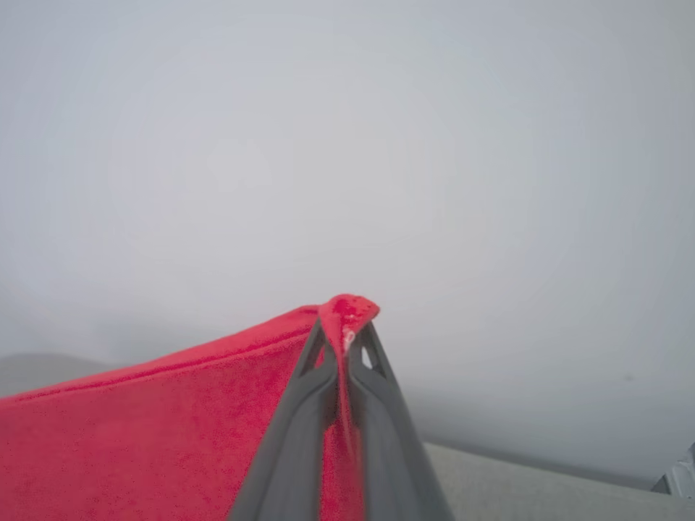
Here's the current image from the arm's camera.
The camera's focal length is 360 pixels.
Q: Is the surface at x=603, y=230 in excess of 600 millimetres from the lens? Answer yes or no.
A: no
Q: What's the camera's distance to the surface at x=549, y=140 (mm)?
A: 278
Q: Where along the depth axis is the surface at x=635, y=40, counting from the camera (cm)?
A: 23.2
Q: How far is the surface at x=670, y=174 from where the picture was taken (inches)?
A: 10.6
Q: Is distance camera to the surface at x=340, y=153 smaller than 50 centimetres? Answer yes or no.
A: yes
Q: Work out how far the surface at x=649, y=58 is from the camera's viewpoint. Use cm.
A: 23.4
